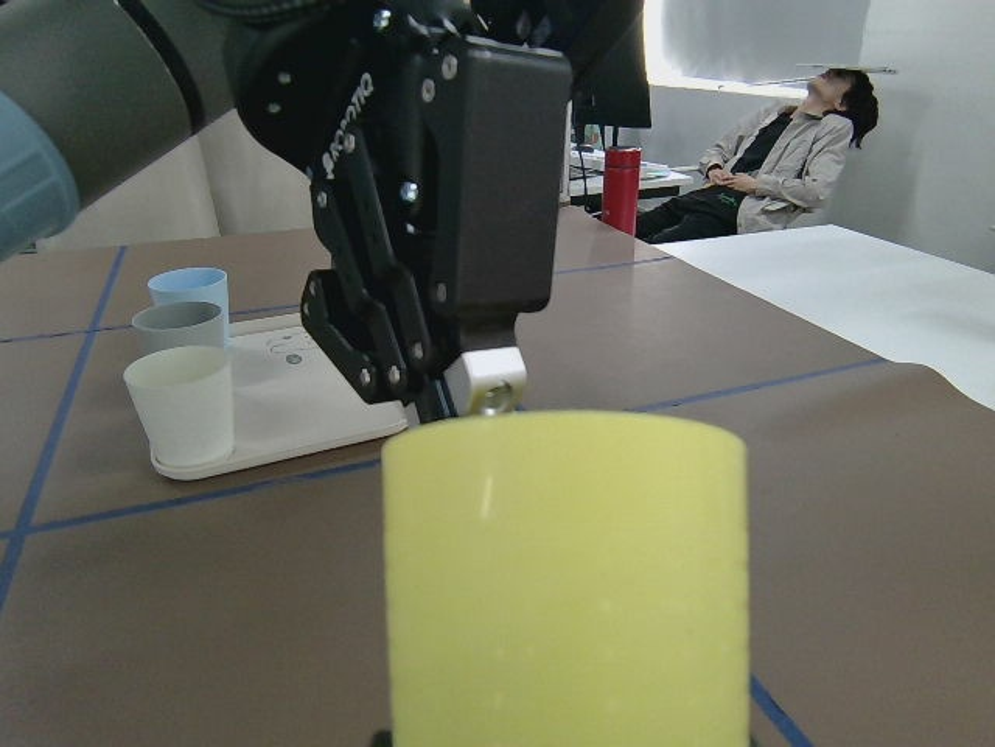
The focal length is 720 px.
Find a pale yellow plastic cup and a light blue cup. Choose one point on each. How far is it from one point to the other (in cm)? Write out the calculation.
Pale yellow plastic cup: at (568, 545), depth ≈ 9.5 cm
Light blue cup: at (188, 284), depth ≈ 75.4 cm
Offset across the image ≈ 35.3 cm
Depth offset = 75.4 - 9.5 = 65.9 cm
Straight-line distance = √(offset across the image² + depth offset²) = √(35.3² + 65.9²) = 74.8 cm
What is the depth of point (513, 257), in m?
0.194
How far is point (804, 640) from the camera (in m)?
0.410
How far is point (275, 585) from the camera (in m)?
0.454
